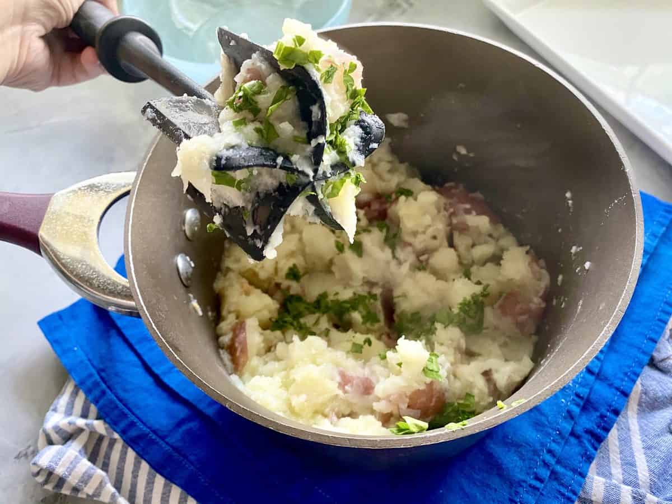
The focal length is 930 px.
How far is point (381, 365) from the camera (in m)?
0.46
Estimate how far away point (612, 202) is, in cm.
43.9
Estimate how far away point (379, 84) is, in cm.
50.7
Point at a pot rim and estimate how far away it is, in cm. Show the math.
Location: (434, 433)
Endpoints: (201, 389), (640, 204)
Size in pixels = √((640 − 201)² + (389 − 204)²) = 476 px
Actual size ≈ 19.5 cm
Distance from the camera = focal length × actual size ÷ size in pixels = 930 × 19.5 ÷ 476 = 38.1 cm
